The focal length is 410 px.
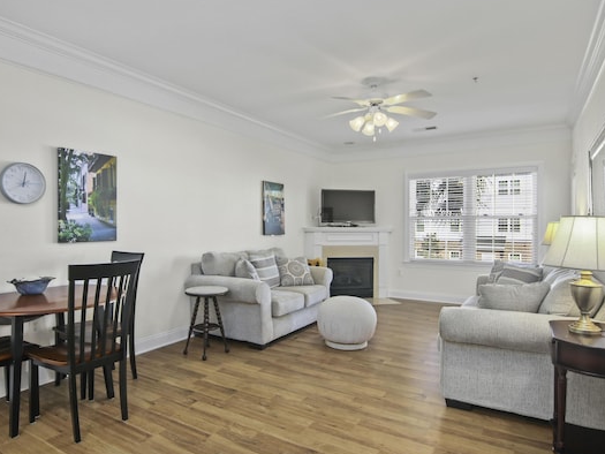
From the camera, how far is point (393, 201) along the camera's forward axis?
7.23m

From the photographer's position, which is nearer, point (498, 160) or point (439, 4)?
point (439, 4)

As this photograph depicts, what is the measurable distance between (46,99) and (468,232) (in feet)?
19.6

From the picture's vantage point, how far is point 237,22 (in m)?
2.91

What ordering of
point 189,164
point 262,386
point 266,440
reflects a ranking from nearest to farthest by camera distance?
point 266,440 < point 262,386 < point 189,164

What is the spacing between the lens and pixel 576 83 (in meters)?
4.27

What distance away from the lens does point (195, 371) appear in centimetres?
350

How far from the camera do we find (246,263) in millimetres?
4597

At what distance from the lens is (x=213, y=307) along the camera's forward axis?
453 centimetres

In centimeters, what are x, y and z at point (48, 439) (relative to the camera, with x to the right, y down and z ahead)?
(-149, 125, 233)

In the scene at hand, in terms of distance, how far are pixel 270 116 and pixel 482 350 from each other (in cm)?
381

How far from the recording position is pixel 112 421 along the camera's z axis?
258cm

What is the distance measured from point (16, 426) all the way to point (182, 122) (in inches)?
125

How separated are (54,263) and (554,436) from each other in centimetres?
357

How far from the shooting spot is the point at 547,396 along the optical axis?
263 cm

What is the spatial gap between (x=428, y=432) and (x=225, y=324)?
94.8 inches

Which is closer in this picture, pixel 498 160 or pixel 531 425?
pixel 531 425

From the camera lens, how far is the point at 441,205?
6917 millimetres

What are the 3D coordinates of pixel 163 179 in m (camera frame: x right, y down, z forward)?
(-1.46, -0.50, 4.21)

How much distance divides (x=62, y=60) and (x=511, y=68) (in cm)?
390

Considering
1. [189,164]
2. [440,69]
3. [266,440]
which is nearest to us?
[266,440]

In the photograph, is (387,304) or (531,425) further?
(387,304)

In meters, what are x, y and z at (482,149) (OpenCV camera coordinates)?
(2.77, -1.20, 6.53)
